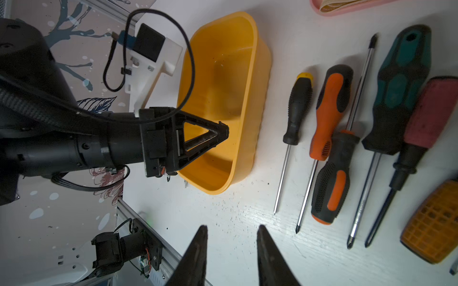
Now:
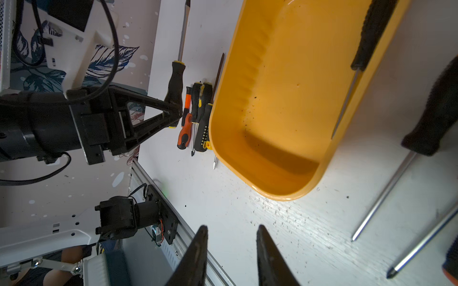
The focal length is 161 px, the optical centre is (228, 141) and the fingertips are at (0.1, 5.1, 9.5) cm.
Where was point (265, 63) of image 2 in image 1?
[209, 99]
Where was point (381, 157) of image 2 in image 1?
[278, 152]
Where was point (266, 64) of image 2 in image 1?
[209, 100]
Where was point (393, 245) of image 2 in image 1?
[295, 209]
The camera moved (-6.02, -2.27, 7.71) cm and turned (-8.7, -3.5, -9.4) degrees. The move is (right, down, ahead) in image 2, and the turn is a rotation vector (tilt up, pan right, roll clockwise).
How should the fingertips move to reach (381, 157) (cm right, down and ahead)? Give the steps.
Same point in image 1: (278, 152)
Lens distortion: small
Corrected for the turn = (278, 152) rotated by (8.7, 3.5, 9.4) degrees = (288, 137)
Parallax in x = 288 − 381 = -93 px
Pixels from centre = 288 − 228 = 60 px
Depth = (focal length × move right − pixels from centre × move ahead) ÷ parallax = (161 × (-6.02) − 60 × 7.71) ÷ (-93) = (-969.22 − 462.6) ÷ (-93) = -1431.82 ÷ (-93) = 15.4 cm
Right of the camera = (x − centre x) × depth ÷ focal length = (381 − 228) × 15.4 ÷ 161 = 14.6 cm
Down from the camera = (y − centre y) × depth ÷ focal length = (157 − 141) × 15.4 ÷ 161 = 1.5 cm
Offset = (right, down, depth) − fingertips = (14.6, 1.5, 15.4) − (0.1, 5.1, 9.5) = (14.5, -3.6, 5.9) cm
Is that point where the fingertips would close? no
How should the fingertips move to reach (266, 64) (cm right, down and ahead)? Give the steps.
Same point in image 1: (209, 100)
Lens distortion: small
Corrected for the turn = (209, 100) rotated by (8.7, 3.5, 9.4) degrees = (227, 71)
Parallax in x = 227 − 266 = -39 px
Pixels from centre = 227 − 228 = -1 px
Depth = (focal length × move right − pixels from centre × move ahead) ÷ parallax = (161 × (-6.02) − (-1) × 7.71) ÷ (-39) = (-969.22 − (-7.71)) ÷ (-39) = -961.51 ÷ (-39) = 24.7 cm
Right of the camera ≈ 5.8 cm
Down from the camera ≈ -11.1 cm
Offset = (right, down, depth) − fingertips = (5.8, -11.1, 24.7) − (0.1, 5.1, 9.5) = (5.7, -16.2, 15.2) cm
Is that point where the fingertips would close? no
